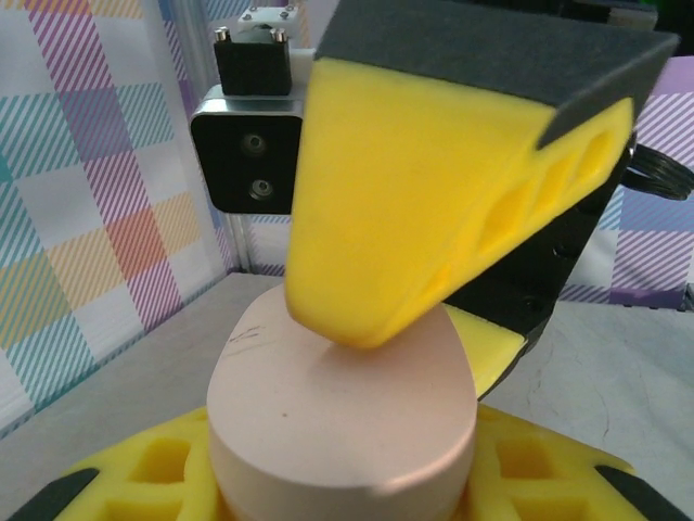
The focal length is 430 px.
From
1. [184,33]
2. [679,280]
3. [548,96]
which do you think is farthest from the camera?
[184,33]

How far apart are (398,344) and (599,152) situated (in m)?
0.044

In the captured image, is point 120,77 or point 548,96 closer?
point 548,96

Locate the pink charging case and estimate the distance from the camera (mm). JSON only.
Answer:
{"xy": [341, 435], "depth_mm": 51}

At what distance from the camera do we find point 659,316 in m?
0.522

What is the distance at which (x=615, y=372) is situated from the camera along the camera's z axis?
17.47 inches

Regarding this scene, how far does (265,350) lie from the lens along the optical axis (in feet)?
0.218

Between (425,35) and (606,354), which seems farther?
(606,354)

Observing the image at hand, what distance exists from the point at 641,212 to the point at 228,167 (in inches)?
24.20

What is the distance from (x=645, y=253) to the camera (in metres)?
0.589

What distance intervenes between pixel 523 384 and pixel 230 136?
41.7cm

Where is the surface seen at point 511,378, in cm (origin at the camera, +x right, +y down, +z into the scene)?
(18.3, 12.5, 45.6)

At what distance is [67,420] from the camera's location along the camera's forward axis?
0.478 m

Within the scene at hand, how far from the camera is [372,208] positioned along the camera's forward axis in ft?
0.179

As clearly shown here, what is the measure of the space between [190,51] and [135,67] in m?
0.112

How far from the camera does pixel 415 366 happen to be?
0.062 metres

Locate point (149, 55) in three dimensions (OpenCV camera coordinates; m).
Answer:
(-0.295, -0.317, 0.649)

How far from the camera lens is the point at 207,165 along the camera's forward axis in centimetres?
14.9
